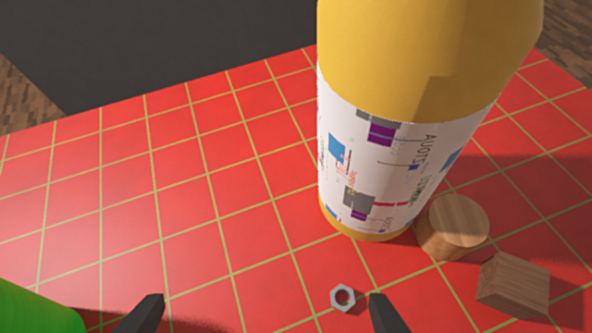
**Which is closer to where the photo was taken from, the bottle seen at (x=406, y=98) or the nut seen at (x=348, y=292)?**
bottle

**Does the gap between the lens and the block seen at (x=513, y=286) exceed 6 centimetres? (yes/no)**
Yes

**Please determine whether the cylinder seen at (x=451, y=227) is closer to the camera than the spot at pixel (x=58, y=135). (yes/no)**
Yes

